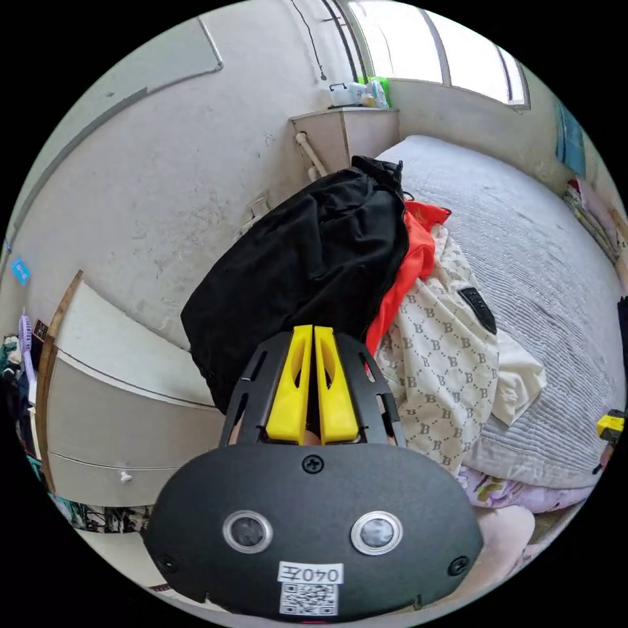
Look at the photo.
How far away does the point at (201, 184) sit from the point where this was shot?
63.0 cm
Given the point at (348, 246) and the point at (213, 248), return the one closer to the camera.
the point at (348, 246)
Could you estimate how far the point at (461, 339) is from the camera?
20.4 cm
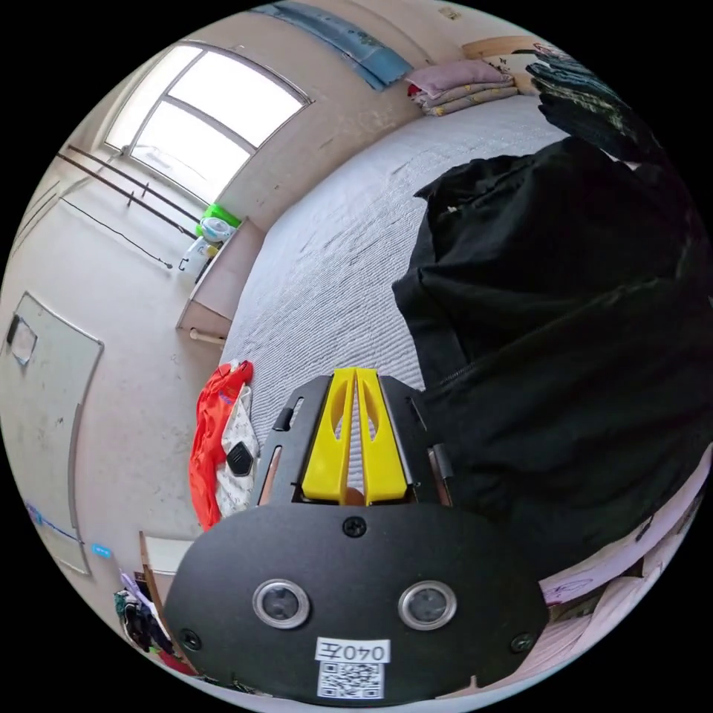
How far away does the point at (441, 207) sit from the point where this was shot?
29.4 cm
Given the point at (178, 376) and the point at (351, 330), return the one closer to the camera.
the point at (351, 330)
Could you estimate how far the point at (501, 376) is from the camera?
16.5 cm
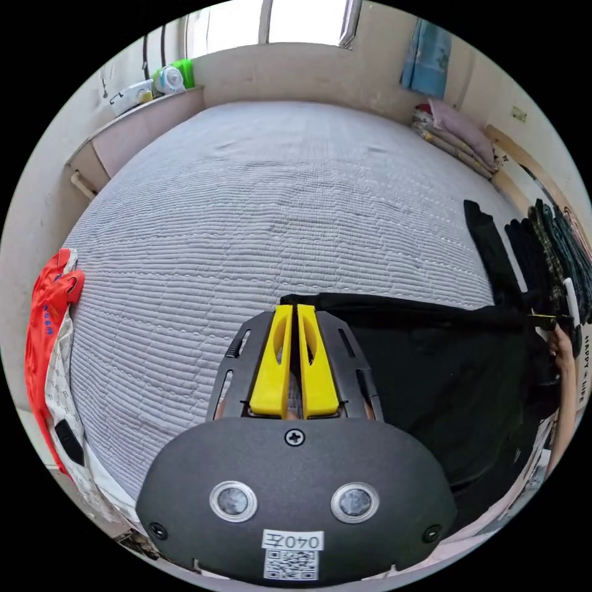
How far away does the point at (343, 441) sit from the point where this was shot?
4.4 cm
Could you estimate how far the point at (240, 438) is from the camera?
4.4 cm
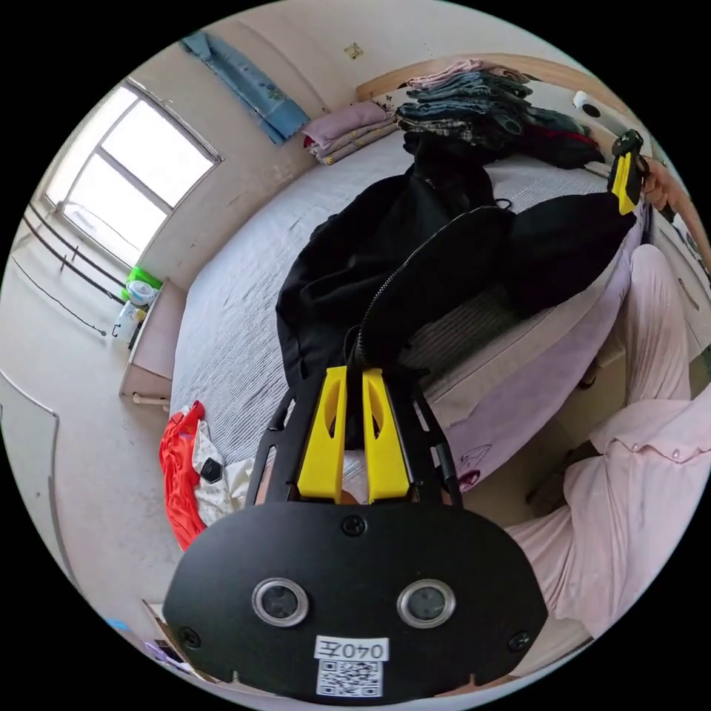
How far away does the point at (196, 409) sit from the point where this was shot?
56.2 cm
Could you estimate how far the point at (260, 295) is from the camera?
67.0 cm
